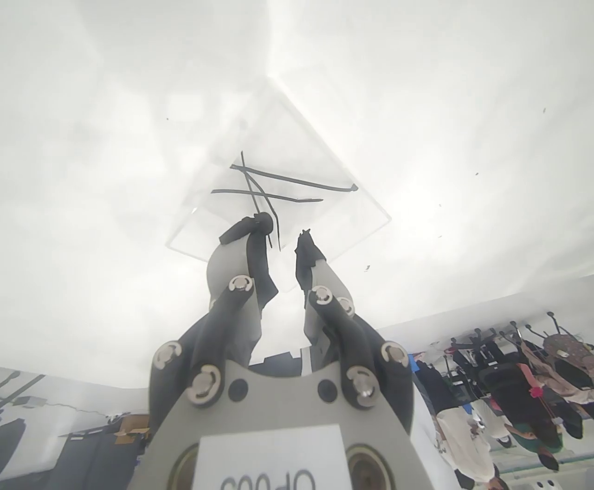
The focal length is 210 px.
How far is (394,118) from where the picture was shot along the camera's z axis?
0.125m

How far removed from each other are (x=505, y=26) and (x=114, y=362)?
0.498 m

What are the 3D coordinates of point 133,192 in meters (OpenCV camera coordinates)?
(-0.098, -0.033, 0.133)

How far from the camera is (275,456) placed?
1.88 inches

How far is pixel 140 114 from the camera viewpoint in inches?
4.15

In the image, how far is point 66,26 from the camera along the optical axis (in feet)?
0.270

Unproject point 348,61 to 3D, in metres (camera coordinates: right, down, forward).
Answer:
(0.031, -0.091, 0.103)

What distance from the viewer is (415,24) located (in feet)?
0.317

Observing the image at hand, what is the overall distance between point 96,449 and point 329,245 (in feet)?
17.539

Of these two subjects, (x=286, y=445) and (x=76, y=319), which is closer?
(x=286, y=445)

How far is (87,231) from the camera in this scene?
148mm

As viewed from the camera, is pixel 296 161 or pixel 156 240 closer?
pixel 296 161

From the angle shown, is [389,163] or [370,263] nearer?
[389,163]

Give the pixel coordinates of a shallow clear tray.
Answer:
(325, 153)

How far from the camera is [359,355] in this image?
68 millimetres

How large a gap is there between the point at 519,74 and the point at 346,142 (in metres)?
0.101

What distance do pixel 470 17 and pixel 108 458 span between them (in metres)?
5.393

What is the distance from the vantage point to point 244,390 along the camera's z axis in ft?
0.197
